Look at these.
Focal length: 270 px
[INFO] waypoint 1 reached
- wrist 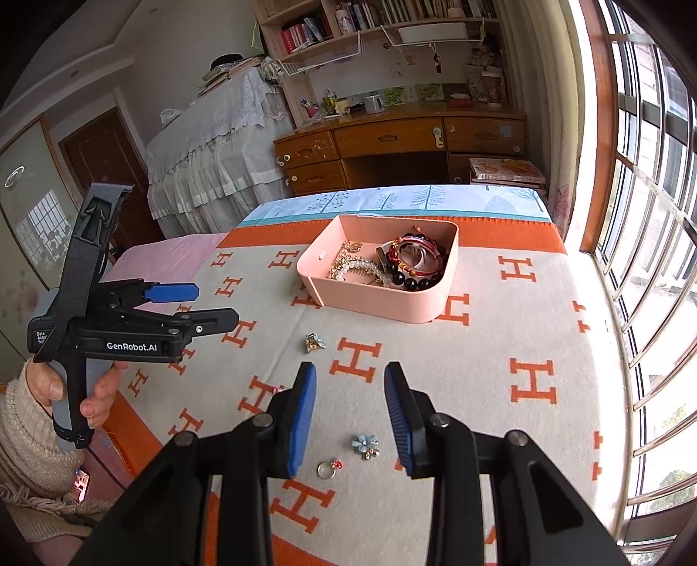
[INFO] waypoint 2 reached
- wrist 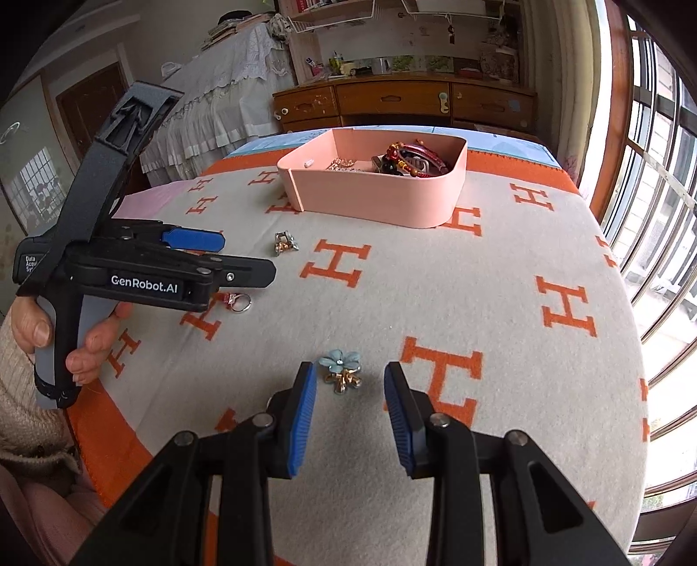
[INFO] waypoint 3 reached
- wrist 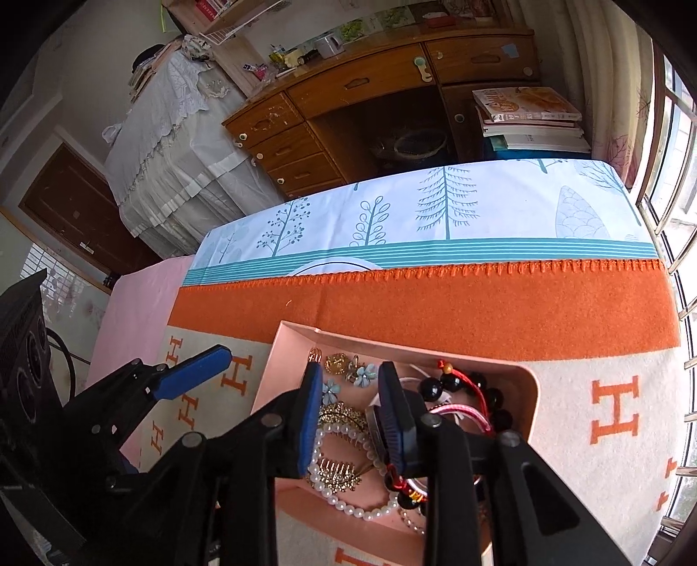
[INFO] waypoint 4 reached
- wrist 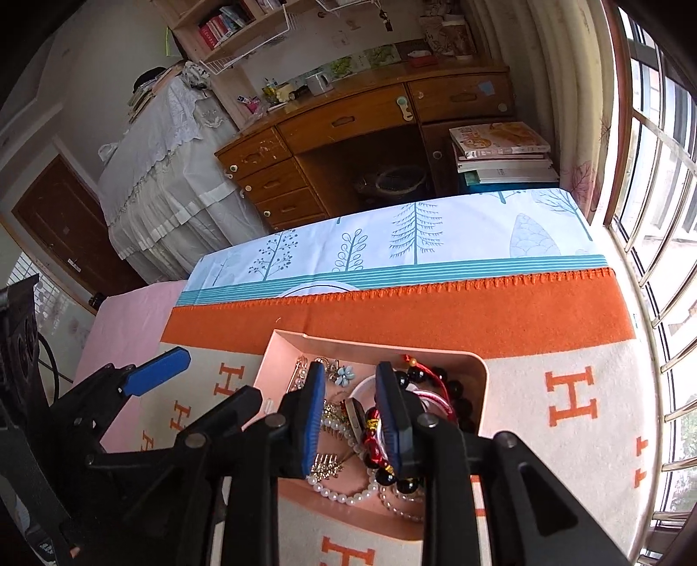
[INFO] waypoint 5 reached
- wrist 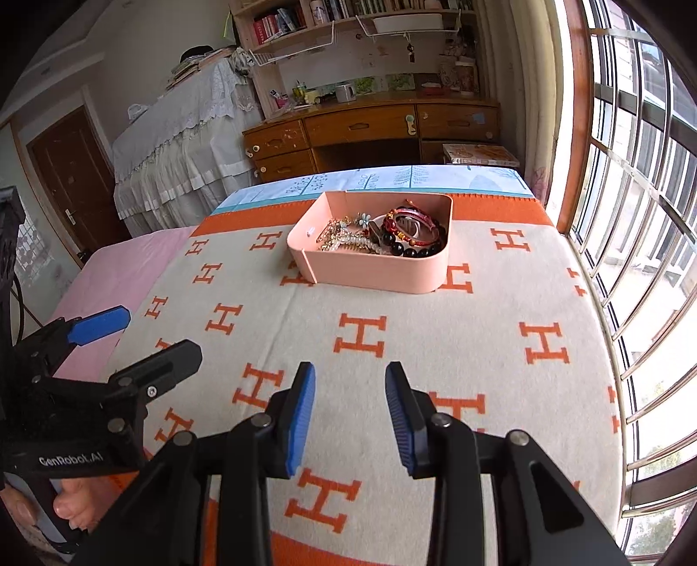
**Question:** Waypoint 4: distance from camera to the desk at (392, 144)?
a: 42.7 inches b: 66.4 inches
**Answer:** a

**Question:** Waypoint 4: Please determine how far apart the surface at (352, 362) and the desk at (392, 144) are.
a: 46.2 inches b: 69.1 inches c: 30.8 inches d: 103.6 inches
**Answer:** a

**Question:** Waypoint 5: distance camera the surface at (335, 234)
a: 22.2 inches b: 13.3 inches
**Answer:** b

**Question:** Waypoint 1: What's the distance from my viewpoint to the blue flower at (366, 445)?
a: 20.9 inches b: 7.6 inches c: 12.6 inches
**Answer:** b

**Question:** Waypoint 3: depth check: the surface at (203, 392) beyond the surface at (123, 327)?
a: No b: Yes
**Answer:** a

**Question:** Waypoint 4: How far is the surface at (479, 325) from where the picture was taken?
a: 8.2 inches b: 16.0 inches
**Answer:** a

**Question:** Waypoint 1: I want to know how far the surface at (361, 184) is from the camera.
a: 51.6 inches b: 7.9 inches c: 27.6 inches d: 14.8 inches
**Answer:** a

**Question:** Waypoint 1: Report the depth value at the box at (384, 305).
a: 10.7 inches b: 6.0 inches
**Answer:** a

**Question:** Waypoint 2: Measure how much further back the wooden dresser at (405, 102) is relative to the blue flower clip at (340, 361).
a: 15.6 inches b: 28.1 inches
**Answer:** b

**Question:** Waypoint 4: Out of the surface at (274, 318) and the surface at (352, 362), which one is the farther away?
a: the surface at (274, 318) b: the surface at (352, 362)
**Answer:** a

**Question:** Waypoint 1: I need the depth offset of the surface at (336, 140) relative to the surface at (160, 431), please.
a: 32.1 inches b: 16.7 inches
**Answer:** a

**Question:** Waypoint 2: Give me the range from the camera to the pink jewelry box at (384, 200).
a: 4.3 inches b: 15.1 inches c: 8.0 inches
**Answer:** c

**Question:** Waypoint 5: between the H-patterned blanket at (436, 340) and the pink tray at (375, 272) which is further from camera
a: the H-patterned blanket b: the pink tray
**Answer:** b

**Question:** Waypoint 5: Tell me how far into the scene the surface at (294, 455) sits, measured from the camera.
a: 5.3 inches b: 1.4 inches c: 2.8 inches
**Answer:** c

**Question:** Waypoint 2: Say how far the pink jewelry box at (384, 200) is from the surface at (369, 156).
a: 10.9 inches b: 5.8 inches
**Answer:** b

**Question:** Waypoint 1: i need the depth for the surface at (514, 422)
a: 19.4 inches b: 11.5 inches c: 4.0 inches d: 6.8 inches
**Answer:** d

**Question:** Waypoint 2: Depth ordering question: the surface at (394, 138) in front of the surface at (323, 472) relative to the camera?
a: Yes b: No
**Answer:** b

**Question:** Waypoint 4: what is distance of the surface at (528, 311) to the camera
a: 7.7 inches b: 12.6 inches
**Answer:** a

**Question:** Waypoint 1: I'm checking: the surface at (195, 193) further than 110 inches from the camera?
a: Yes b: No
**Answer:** b

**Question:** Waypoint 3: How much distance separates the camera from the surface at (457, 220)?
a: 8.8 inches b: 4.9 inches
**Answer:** a

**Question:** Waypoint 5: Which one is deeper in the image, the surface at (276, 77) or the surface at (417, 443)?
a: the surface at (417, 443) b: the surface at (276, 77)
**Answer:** b

